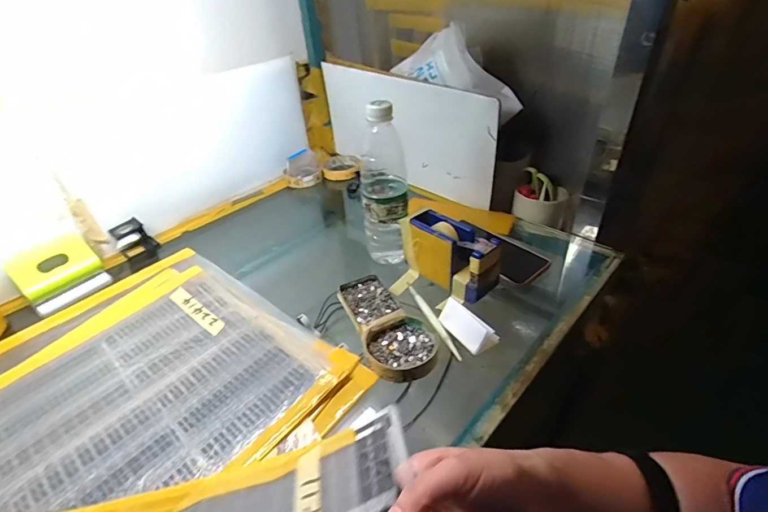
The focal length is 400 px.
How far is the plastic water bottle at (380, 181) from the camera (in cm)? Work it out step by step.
Opposite edges: (383, 99), (383, 264)
Real size ≈ 22.5 cm
Apparent size = 264 - 99 = 165 px
Distance = focal length * real size / apparent size = 400 * 22.5 / 165 = 54.5 cm
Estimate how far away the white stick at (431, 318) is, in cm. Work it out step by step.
Opposite edges: (409, 286), (462, 359)
Real size ≈ 11.2 cm
Apparent size = sqrt((462 - 409)^2 + (359 - 286)^2) = 90 px
Distance = focal length * real size / apparent size = 400 * 11.2 / 90 = 49.8 cm
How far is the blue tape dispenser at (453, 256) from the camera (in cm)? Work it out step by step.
Opposite edges: (404, 227), (500, 273)
Real size ≈ 14.0 cm
Apparent size = sqrt((500 - 404)^2 + (273 - 227)^2) = 106 px
Distance = focal length * real size / apparent size = 400 * 14.0 / 106 = 52.8 cm
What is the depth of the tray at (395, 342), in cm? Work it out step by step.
Opposite edges: (362, 345), (438, 345)
Real size ≈ 8.6 cm
Apparent size = 438 - 362 = 76 px
Distance = focal length * real size / apparent size = 400 * 8.6 / 76 = 45.3 cm
